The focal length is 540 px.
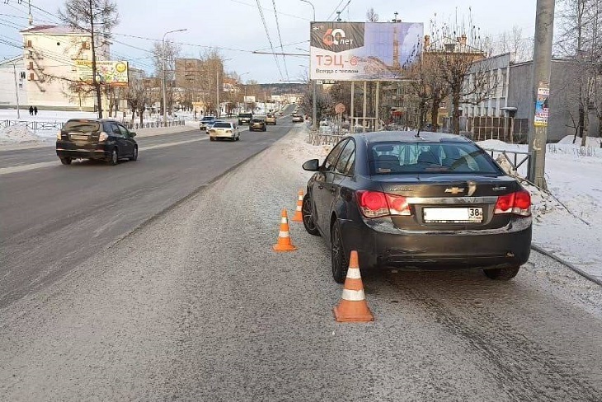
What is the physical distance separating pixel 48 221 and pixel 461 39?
991 inches

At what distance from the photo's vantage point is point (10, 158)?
67.7ft

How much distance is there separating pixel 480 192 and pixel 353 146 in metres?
1.79

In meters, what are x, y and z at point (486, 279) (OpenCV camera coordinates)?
(1.92, 0.81, 5.59)

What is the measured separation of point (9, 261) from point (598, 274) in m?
6.43

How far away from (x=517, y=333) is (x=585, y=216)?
5885 millimetres

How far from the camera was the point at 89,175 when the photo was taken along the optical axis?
49.4ft

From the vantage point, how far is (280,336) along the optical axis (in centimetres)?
408

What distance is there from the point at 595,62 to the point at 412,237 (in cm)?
3172

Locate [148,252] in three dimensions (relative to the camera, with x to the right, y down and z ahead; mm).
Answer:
(-1865, 632, 6629)

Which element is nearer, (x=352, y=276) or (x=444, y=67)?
(x=352, y=276)

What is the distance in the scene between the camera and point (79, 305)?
15.5 feet

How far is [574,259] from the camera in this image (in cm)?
626

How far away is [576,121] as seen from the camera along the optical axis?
1604 inches

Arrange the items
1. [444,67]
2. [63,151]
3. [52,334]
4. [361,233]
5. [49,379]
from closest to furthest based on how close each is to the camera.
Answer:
[49,379], [52,334], [361,233], [63,151], [444,67]

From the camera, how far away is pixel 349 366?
3.59 m

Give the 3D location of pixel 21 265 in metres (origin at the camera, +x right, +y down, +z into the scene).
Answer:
(-3.08, 0.71, 5.96)

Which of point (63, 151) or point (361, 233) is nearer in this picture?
point (361, 233)

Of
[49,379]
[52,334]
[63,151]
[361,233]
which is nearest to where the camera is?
[49,379]

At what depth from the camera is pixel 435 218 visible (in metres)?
4.67

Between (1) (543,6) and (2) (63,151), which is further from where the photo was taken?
(2) (63,151)

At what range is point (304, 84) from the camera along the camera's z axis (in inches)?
2633

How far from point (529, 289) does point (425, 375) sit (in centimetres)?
230
